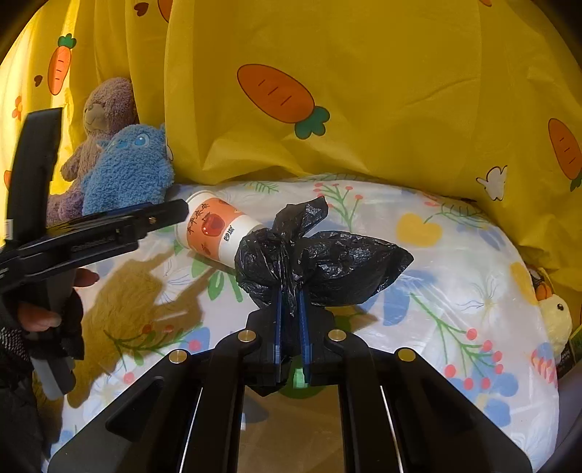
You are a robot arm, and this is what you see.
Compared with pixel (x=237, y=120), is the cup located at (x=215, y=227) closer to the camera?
Yes
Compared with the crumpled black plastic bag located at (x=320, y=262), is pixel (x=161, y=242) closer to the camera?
No
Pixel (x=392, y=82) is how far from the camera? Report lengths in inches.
8.0
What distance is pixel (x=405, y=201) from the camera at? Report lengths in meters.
0.292
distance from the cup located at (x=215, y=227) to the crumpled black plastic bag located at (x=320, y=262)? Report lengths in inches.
5.0
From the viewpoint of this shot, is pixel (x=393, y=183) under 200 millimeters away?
No
